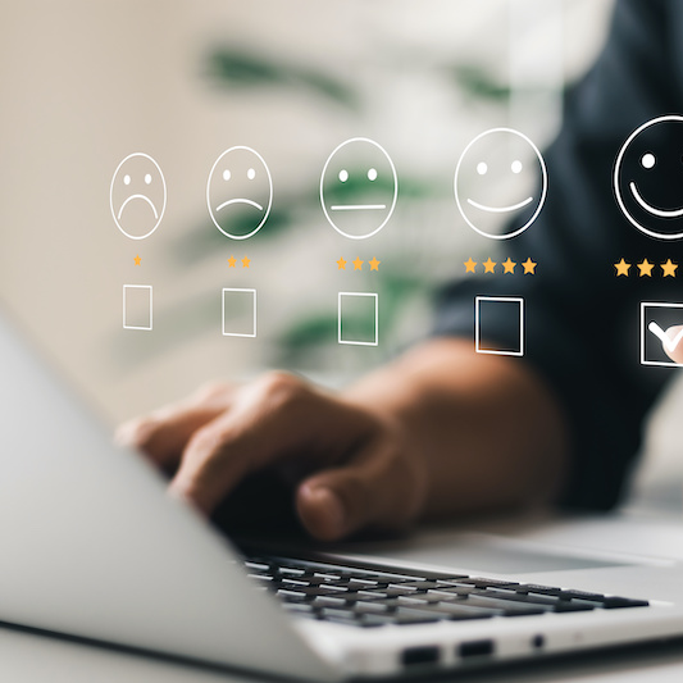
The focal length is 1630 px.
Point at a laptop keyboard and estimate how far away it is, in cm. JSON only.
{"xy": [410, 595], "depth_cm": 49.9}
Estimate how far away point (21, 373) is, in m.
0.478
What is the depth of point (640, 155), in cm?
65.3
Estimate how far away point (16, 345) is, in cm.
47.7
